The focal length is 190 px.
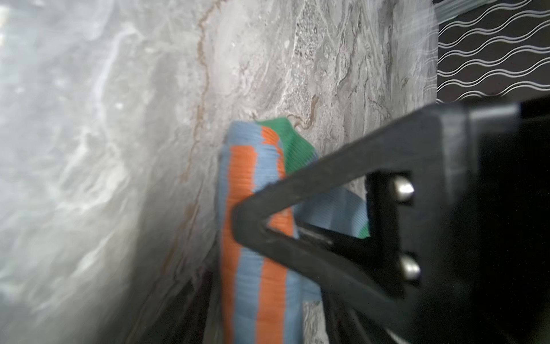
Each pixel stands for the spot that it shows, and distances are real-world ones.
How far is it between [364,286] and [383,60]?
0.295m

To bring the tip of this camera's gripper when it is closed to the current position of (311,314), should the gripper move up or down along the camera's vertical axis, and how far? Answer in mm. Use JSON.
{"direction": "down", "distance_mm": 61}

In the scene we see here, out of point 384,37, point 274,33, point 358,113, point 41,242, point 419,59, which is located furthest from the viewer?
point 419,59

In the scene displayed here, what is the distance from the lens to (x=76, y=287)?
0.067 metres

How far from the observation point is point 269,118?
0.412 ft

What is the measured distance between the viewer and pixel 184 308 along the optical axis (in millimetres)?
67

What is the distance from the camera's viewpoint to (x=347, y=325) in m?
0.067

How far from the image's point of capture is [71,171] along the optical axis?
0.066 meters

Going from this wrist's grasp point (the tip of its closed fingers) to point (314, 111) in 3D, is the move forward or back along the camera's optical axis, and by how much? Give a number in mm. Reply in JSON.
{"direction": "forward", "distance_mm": 64}

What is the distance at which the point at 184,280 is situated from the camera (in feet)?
0.299

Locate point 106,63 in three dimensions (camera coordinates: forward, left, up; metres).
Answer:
(0.073, 0.060, 0.037)

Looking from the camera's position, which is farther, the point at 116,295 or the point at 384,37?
the point at 384,37

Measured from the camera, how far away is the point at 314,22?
15.8 cm

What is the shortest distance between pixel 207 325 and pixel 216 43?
0.449 feet

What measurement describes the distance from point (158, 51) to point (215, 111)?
0.033m

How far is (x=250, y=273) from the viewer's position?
0.081 metres

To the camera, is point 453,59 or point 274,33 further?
point 453,59

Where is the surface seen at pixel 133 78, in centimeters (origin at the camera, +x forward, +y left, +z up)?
(7.8, 5.3, 3.4)

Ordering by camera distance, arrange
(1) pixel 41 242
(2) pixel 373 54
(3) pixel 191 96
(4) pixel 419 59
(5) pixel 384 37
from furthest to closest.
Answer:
(4) pixel 419 59, (5) pixel 384 37, (2) pixel 373 54, (3) pixel 191 96, (1) pixel 41 242

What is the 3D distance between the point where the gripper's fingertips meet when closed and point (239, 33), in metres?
0.125

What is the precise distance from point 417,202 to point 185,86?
99 millimetres

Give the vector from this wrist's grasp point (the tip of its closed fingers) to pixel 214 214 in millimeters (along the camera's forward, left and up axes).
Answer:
(7, 25, 28)

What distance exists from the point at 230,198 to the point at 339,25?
192mm

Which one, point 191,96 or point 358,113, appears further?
point 358,113

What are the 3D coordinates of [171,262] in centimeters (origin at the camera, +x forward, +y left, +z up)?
(8.7, 4.2, -4.0)

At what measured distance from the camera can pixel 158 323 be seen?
61 millimetres

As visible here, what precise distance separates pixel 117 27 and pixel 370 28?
266 mm
